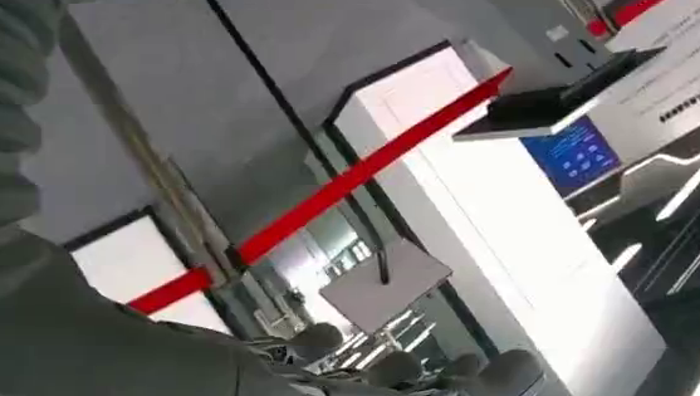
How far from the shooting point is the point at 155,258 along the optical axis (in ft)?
9.287

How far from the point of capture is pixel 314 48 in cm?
276.1

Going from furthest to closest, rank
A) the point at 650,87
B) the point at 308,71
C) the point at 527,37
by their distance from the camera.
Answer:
1. the point at 650,87
2. the point at 308,71
3. the point at 527,37

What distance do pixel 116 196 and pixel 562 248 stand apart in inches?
102.44

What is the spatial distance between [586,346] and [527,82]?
8.254ft

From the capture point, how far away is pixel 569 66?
1209 millimetres

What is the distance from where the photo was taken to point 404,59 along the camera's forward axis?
3.631 m

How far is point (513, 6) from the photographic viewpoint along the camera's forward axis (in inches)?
48.75

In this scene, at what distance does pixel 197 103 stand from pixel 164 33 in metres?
0.549

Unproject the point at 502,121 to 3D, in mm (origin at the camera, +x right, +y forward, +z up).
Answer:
(354, 1239, 177)

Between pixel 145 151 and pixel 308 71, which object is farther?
pixel 308 71

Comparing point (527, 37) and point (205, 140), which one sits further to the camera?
point (205, 140)

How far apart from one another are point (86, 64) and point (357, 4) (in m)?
1.627

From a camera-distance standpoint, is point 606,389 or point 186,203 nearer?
point 186,203

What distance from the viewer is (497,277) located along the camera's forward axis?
3.195m

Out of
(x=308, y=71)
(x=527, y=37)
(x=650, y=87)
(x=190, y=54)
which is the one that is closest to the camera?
(x=527, y=37)

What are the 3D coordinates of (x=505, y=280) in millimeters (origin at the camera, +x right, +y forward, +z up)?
(951, 3205, -505)

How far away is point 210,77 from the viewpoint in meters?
2.362

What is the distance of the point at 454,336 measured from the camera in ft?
12.028

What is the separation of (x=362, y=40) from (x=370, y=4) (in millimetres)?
313

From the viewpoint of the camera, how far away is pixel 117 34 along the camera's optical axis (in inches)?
71.61

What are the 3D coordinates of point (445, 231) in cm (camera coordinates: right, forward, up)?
(59.6, 331.7, -21.2)

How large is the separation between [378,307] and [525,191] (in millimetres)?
2364
